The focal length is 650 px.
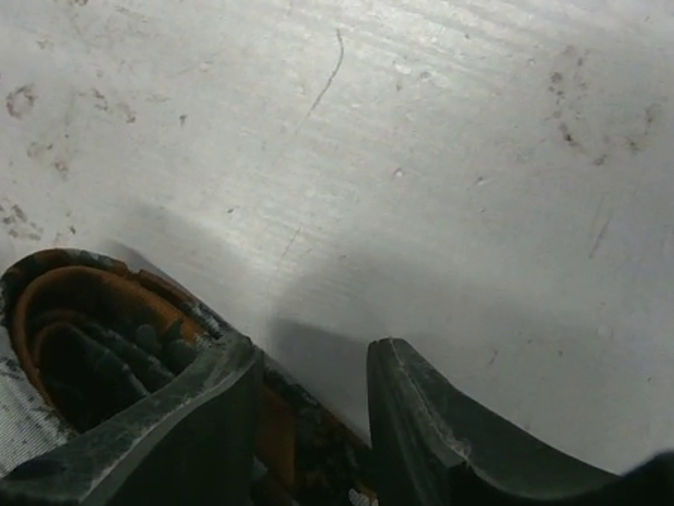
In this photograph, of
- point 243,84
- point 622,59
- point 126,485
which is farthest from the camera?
point 243,84

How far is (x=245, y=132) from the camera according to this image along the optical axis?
0.155 m

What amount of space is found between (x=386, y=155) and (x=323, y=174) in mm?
15

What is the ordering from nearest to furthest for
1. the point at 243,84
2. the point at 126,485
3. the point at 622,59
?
the point at 126,485 → the point at 622,59 → the point at 243,84

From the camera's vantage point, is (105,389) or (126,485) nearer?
(126,485)

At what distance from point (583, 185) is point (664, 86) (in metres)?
0.024

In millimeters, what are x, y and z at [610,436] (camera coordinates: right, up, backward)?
(62, -42, -148)

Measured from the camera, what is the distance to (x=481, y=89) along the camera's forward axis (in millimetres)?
140

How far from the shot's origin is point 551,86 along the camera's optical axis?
136 millimetres

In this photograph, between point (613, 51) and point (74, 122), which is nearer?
point (613, 51)

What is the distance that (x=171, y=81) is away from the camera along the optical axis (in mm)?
157

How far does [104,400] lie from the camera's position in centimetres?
14.6

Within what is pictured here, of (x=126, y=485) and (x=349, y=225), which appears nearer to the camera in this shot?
(x=126, y=485)

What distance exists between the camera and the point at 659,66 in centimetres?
13.0

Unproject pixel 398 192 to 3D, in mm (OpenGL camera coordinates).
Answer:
(14, 14, -149)

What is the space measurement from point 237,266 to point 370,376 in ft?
0.139

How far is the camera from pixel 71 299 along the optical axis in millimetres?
151

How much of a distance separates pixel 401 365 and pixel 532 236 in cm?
4.7

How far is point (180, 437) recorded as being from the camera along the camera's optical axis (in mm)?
85

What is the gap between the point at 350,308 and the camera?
15.8 cm

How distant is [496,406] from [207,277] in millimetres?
77

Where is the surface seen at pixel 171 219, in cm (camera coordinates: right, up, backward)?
(-4.2, 0.8, -16.5)

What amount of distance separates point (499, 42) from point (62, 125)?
0.109 metres
